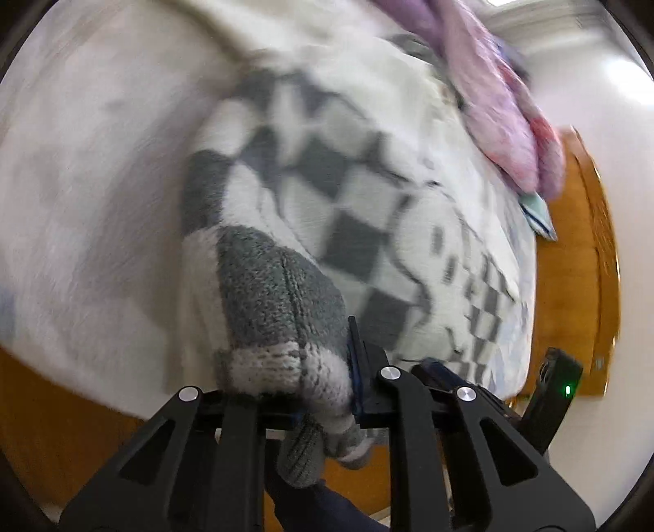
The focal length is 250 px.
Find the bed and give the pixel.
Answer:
[94,172]

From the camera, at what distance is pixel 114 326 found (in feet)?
0.425

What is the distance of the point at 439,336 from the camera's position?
0.253 m

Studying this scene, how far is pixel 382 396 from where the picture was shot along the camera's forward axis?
70mm

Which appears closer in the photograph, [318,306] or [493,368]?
[318,306]

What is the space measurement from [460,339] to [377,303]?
0.181 meters

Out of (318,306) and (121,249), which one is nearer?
(318,306)

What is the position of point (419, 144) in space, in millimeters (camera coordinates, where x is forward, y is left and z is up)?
(345, -148, 189)

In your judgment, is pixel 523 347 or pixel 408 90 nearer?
pixel 408 90

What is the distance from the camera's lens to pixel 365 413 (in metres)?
0.063

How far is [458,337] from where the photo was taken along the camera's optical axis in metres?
0.284

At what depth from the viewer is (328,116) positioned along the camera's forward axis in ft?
0.573

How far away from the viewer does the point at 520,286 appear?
2.646 ft

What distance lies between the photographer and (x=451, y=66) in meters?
0.468

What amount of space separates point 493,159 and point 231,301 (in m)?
0.869

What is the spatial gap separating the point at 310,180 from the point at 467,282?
9.63 inches

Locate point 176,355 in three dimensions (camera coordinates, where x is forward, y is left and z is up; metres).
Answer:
(0.155, 0.113, -0.068)

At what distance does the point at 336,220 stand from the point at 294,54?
0.188m
